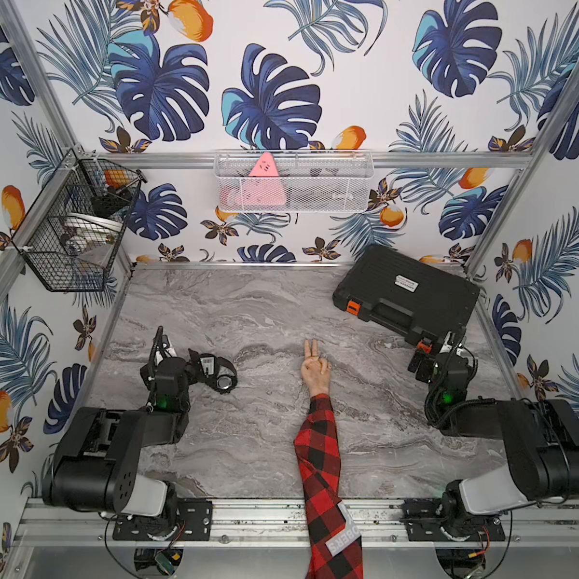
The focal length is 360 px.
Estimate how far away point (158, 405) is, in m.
0.737
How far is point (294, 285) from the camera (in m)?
1.191
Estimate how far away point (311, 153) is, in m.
0.961
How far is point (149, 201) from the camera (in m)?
1.085
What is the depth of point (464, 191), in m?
1.054
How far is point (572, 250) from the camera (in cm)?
83.0
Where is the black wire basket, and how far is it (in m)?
(67, 239), 0.854 m
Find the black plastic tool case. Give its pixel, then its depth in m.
(425, 303), 1.059 m
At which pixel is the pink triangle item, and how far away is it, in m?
(264, 182), 0.938 m
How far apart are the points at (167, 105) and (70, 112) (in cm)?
24.0
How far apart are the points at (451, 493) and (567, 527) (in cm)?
30.6
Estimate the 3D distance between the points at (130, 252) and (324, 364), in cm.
78.0
